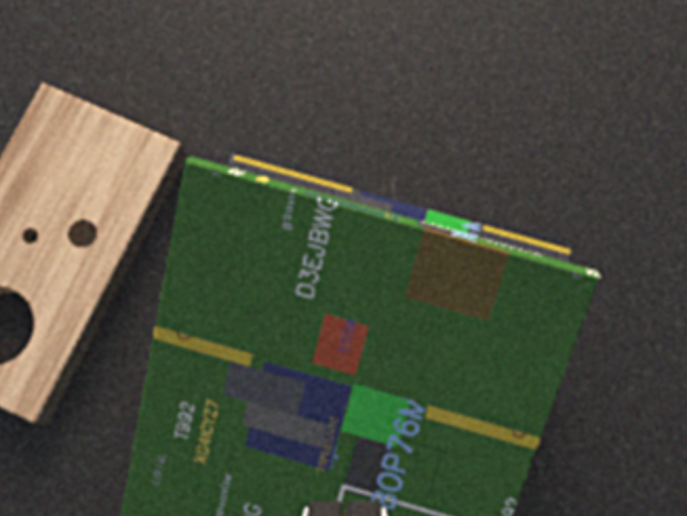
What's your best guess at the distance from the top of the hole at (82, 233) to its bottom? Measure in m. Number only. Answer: 0.009
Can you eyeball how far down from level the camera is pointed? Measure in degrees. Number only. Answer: 77
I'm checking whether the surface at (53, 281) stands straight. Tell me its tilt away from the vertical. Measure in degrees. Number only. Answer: 90
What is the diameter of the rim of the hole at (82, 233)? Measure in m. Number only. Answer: 0.009
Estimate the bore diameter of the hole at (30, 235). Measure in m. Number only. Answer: 0.005
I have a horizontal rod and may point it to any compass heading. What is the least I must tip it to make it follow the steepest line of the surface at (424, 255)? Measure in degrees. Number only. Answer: 30
